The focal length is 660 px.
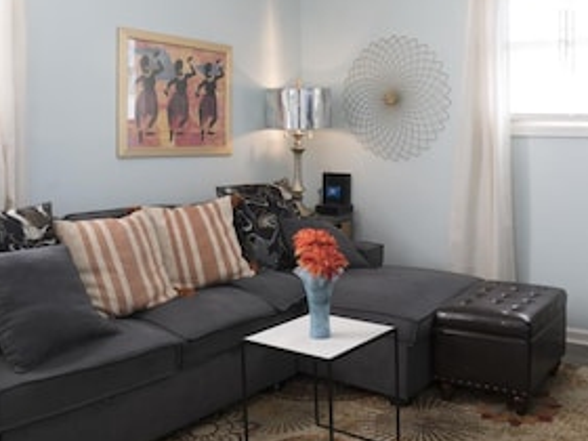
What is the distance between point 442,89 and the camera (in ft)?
14.0

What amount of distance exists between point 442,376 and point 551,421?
1.71 ft

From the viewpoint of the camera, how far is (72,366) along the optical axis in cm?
253

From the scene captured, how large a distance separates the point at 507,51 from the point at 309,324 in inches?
88.8

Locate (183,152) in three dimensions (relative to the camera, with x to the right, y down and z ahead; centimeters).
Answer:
(-64, -43, 415)

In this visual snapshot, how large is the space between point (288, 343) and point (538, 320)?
118cm

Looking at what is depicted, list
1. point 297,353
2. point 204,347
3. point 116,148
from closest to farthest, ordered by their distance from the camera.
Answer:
point 297,353, point 204,347, point 116,148

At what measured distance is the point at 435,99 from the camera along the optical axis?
4.31 metres

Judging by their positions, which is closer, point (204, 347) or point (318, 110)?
point (204, 347)

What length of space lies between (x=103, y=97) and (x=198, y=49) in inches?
28.3

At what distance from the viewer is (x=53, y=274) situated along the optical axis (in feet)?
8.91

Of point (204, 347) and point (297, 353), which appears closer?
point (297, 353)

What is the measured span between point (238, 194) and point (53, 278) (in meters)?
1.46

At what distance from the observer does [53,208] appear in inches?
139

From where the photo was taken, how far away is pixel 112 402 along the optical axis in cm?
267

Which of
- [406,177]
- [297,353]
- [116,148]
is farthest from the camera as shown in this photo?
[406,177]

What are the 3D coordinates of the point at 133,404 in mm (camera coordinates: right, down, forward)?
(-584, 682, 2728)

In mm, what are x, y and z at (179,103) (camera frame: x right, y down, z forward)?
(-665, -710, 4096)

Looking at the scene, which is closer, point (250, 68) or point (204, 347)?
point (204, 347)

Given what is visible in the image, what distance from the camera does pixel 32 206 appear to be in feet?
10.6

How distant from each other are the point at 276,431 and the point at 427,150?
220 cm

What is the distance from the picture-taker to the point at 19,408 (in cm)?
239

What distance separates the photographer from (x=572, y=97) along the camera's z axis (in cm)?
378
